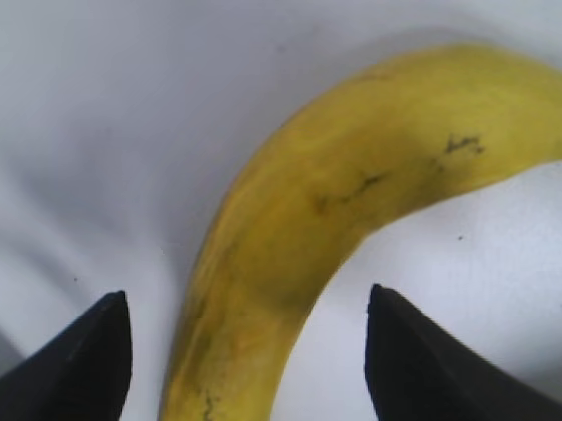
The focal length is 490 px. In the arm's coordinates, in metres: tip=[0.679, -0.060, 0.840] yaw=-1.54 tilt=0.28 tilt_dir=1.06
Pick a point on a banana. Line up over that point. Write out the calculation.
Banana: pixel (329, 220)
Where the gripper would land: (247, 322)
Error right in the picture ≈ 0.019 m
Error up in the picture ≈ 0.027 m
Picture right, in the arm's axes = (cos(yaw), sin(yaw)) = (cos(-1.54), sin(-1.54)) = (0.031, -1.000)
Picture up, in the arm's axes = (-sin(yaw), cos(yaw)) = (1.000, 0.031)
Move = error right × picture right + error up × picture up = 0.019 × (0.031, -1.000) + 0.027 × (1.000, 0.031) = (0.028, -0.018) m
Target = tip + move = (0.679, -0.060) + (0.028, -0.018) = (0.707, -0.078) m
Length of the move = √(0.028² + (-0.018)²) = 0.033 m
Already lined up (within 0.02 m)? 0.033 ≥ 0.02, so no
